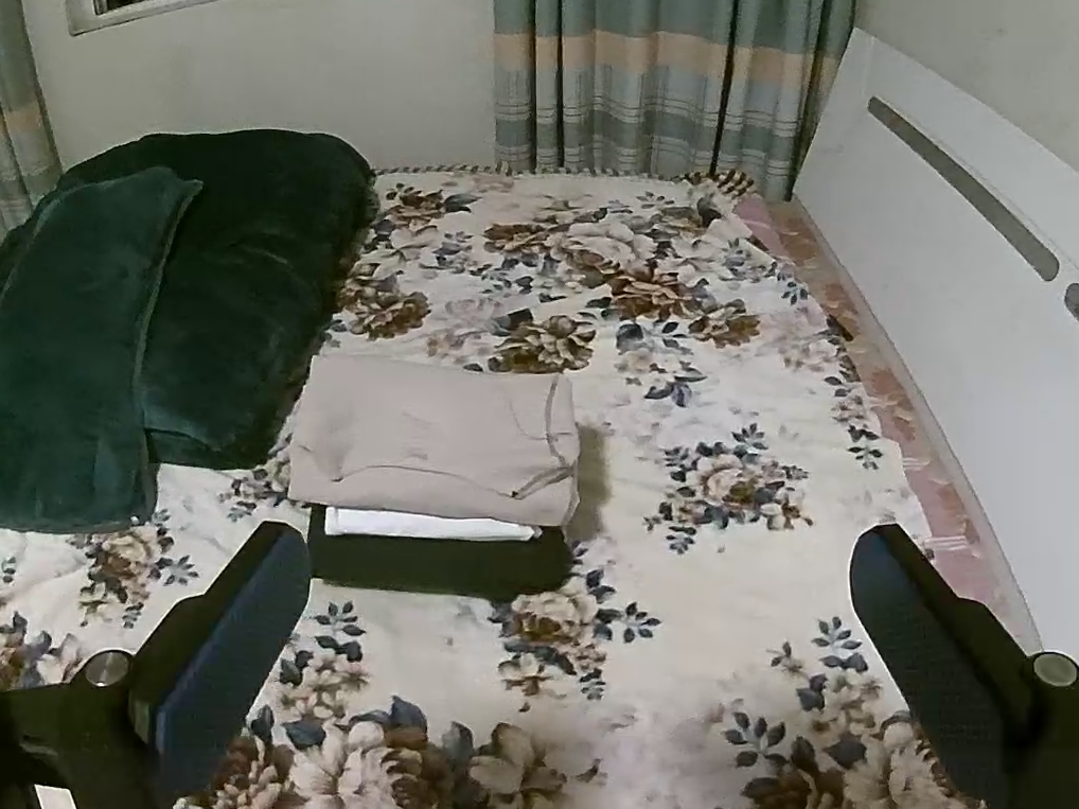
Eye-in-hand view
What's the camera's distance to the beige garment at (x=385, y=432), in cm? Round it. ~67 centimetres
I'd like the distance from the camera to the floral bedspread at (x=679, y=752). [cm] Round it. ~56 centimetres
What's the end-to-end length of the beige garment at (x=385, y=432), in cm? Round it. ~31 centimetres
